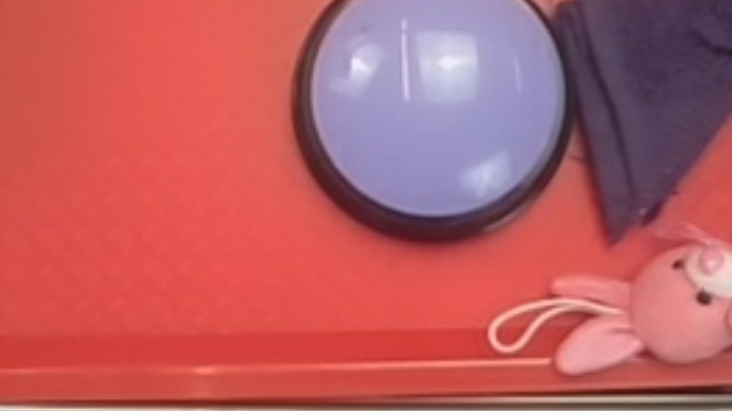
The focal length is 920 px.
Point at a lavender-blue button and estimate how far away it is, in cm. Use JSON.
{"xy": [433, 93], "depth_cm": 26.4}
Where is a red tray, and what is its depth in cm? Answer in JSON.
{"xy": [84, 240], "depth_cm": 29.2}
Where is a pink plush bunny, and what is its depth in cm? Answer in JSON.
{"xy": [711, 304], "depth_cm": 26.0}
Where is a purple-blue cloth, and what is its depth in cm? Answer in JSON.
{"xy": [697, 45], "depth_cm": 28.1}
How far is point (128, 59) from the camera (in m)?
0.29
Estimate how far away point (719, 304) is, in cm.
25.9
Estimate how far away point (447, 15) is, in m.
0.27
